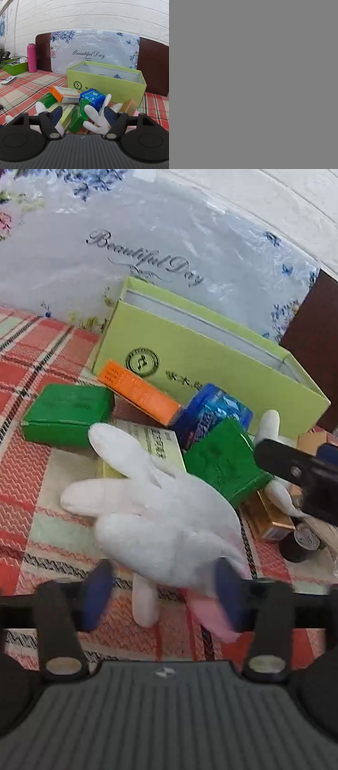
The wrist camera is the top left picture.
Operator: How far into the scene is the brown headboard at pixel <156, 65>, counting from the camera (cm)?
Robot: 33.9 cm.
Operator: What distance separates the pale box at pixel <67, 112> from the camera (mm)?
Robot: 242 mm.
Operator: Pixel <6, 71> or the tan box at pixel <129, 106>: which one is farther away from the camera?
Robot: Pixel <6, 71>.
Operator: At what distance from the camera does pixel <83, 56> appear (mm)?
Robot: 474 mm.
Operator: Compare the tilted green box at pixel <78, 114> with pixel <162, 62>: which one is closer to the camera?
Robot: The tilted green box at pixel <78, 114>.
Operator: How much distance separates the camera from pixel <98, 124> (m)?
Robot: 0.193 m.
